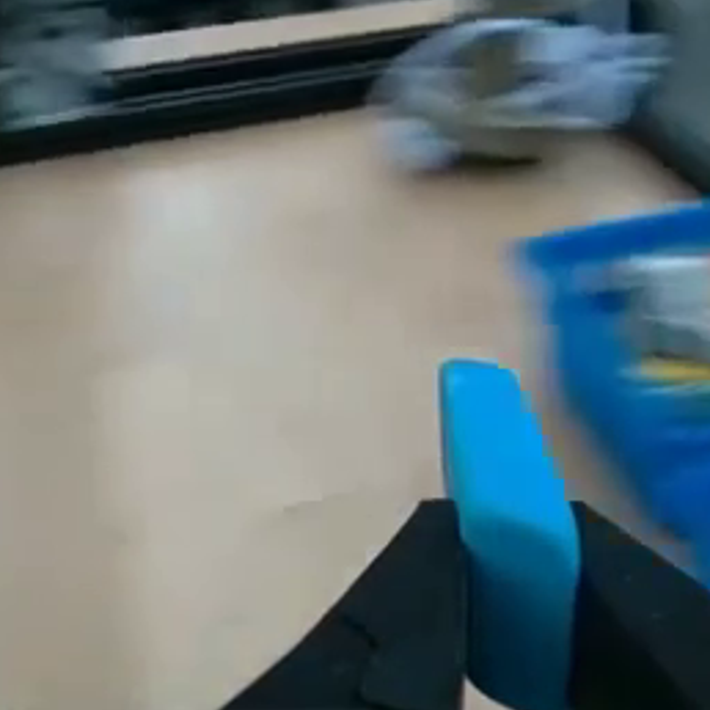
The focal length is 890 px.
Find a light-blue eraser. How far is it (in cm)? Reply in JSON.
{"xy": [504, 485], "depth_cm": 9.7}
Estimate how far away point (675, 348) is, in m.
0.32
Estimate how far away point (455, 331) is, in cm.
38.0
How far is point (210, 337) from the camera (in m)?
0.38
